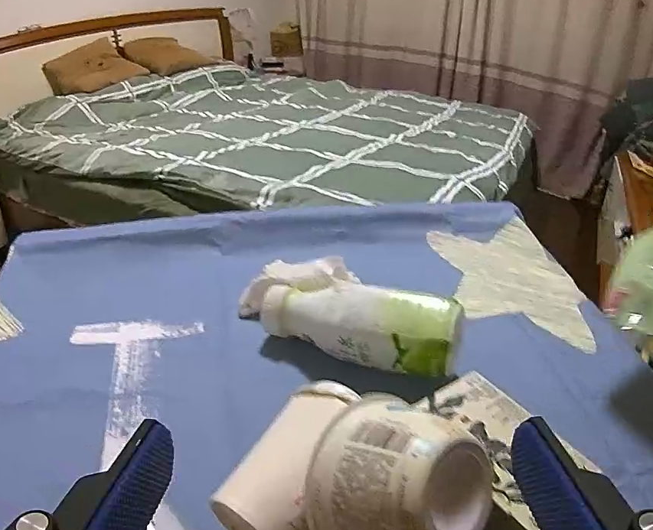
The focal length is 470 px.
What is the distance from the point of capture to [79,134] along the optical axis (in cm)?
158.7

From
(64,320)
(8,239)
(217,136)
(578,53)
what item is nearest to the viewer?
(64,320)

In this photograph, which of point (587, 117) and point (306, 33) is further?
point (306, 33)

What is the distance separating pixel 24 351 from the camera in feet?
1.123

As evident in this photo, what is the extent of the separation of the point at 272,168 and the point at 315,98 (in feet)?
3.360

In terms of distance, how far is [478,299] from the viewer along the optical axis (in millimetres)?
444

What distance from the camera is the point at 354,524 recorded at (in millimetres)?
180

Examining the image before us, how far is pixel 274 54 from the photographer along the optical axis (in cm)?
352.5

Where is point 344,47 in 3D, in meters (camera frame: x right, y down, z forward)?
(0.129, -1.627, 3.240)

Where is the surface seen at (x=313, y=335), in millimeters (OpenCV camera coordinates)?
(-10, 53, 350)

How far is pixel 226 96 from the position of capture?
6.942 ft

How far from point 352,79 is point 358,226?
308.8 centimetres

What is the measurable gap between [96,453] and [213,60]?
286.8 cm

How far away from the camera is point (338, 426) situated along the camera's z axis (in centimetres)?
21.2

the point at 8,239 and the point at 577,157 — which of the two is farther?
the point at 577,157

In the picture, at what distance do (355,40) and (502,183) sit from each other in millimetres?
2291

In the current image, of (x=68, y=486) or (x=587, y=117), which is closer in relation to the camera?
(x=68, y=486)

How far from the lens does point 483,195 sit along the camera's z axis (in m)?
1.205

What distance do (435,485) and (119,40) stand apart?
278.8 centimetres

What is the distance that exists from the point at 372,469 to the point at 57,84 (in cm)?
243.5

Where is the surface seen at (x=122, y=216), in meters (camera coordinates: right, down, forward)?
(-0.578, -0.147, 1.250)

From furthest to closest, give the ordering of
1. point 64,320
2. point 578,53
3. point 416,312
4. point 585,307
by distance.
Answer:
point 578,53
point 585,307
point 64,320
point 416,312

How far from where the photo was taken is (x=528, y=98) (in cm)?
274.8
